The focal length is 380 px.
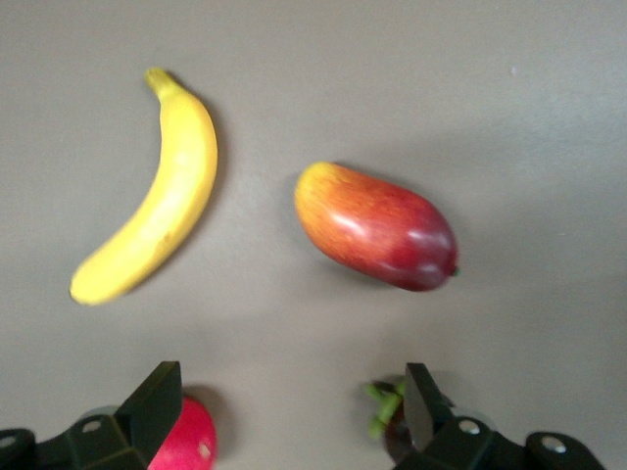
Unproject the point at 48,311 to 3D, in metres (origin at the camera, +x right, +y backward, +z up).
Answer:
(-0.235, -0.330, -0.064)

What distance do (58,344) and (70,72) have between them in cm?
23.0

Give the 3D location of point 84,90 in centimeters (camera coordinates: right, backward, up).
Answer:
(-18.5, -30.0, 11.9)

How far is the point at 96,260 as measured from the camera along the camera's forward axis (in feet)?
0.926

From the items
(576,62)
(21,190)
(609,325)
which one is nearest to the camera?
(576,62)

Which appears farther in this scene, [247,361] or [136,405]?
[247,361]

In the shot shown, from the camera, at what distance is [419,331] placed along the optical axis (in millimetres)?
301

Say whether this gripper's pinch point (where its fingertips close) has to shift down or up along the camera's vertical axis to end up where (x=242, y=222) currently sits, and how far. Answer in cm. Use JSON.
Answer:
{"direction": "up", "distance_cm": 7.5}

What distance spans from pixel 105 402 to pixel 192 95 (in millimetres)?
277

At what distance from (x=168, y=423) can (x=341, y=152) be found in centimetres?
21.4

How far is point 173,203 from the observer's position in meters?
0.266

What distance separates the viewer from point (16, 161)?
1.028 feet

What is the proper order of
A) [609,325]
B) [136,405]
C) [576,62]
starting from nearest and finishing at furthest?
[136,405] → [576,62] → [609,325]

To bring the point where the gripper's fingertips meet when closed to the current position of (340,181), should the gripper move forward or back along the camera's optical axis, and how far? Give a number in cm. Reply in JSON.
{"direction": "forward", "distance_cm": 8.3}

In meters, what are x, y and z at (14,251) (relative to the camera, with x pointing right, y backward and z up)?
(-0.261, -0.325, -0.010)

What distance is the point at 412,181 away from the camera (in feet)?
0.939

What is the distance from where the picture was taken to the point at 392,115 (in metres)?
0.281

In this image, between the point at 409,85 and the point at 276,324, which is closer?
the point at 409,85

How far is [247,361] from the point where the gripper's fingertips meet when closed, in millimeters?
166

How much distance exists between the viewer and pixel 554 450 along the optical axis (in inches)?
3.65

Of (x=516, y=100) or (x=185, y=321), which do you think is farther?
(x=185, y=321)

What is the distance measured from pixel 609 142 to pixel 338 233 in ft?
0.687

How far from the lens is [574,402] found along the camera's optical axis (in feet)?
0.977

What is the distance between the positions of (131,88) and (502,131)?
0.285 meters

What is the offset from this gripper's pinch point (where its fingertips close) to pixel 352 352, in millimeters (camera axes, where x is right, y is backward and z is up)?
(39, -144, -30)

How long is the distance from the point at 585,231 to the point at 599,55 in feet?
0.407

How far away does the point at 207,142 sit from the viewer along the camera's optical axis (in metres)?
0.270
